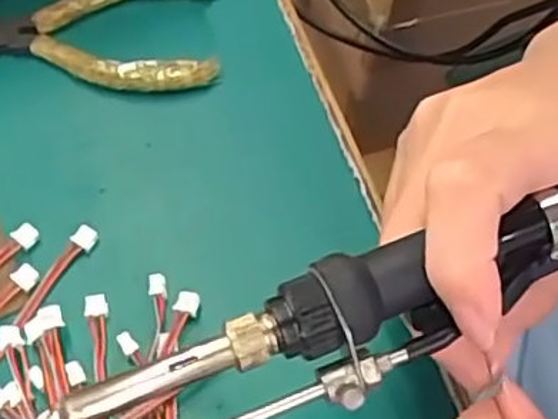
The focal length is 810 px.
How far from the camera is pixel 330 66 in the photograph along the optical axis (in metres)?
0.817

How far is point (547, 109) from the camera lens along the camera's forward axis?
21.4 centimetres

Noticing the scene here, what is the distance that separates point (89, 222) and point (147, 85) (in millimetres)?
62

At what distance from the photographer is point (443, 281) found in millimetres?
191

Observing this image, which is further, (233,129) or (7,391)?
(233,129)

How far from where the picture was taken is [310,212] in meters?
0.343

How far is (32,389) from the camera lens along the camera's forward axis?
0.918ft

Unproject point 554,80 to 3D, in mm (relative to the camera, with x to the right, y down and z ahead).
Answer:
(78, -37, 232)

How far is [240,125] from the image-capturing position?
1.124 ft

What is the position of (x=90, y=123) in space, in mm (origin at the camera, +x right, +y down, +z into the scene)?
(-76, -35, 328)

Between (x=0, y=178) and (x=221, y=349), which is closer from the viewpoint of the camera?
(x=221, y=349)

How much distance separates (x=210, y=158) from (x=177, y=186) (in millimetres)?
19

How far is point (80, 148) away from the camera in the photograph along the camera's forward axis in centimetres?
32.2

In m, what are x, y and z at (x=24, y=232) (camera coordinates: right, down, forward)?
(-0.095, 0.008, 0.303)

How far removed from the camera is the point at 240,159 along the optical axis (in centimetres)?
33.8

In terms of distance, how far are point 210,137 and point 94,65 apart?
5.6 cm

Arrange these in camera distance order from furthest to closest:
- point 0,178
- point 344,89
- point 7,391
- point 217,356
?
1. point 344,89
2. point 0,178
3. point 7,391
4. point 217,356

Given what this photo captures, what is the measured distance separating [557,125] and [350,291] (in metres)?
0.068

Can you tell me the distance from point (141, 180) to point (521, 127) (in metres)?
0.165

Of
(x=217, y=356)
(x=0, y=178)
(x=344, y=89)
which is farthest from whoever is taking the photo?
(x=344, y=89)

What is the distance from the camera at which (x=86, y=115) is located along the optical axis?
0.330m

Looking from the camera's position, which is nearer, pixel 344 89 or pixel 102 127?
pixel 102 127

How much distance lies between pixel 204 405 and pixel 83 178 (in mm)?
102
